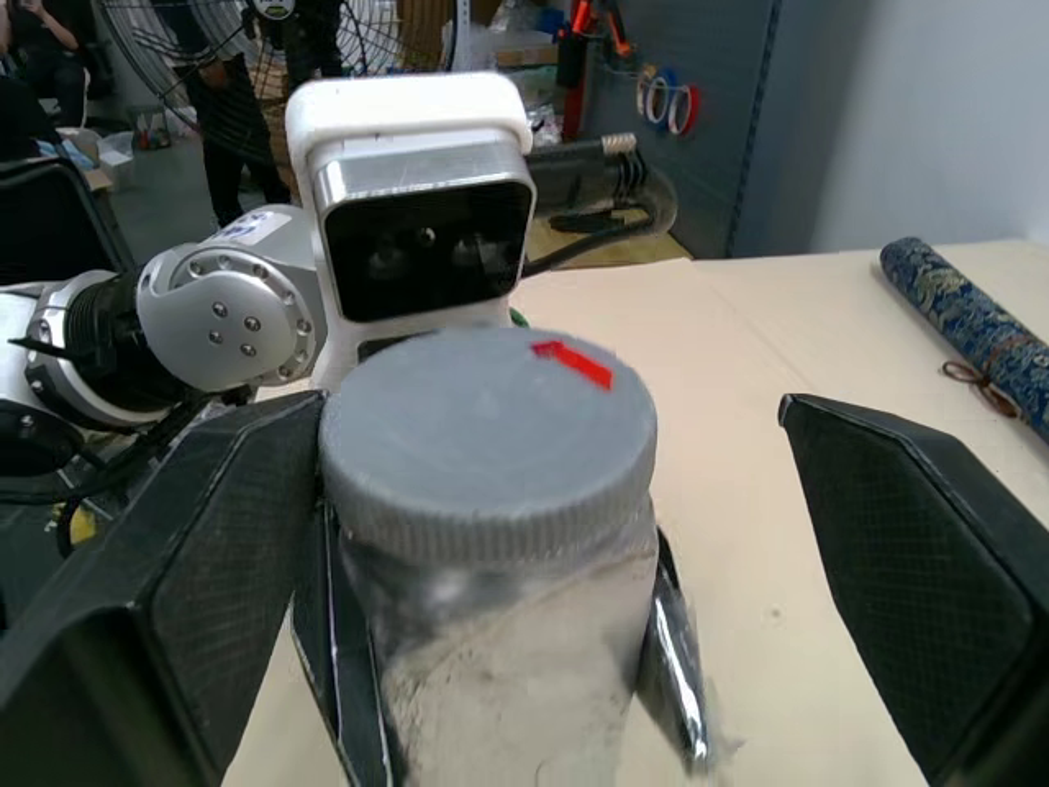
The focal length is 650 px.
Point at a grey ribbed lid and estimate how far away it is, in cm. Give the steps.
Location: (471, 450)
Edges: (320, 446), (654, 446)
Span in pixels = 654 − 320 = 334 px
Physical span ≈ 4.3 cm
Depth = focal length × physical span ÷ span in pixels = 650 × 4.3 ÷ 334 = 8.4 cm
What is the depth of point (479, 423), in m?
0.087
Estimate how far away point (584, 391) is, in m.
0.093
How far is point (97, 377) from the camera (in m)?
0.249
